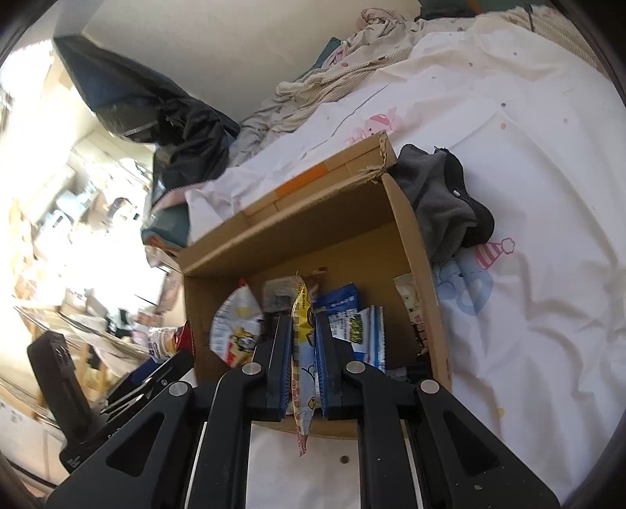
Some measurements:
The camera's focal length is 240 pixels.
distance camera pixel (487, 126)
9.2 in.
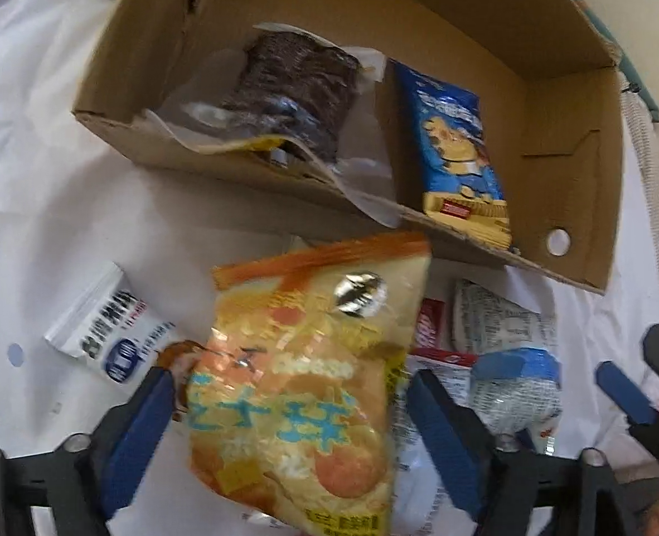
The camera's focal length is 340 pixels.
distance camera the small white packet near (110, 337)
4.3 in.
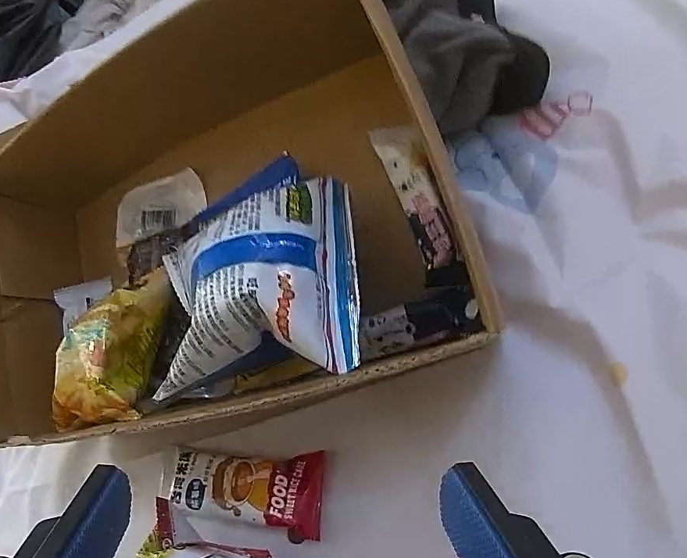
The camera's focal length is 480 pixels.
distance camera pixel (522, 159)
10.2 in.
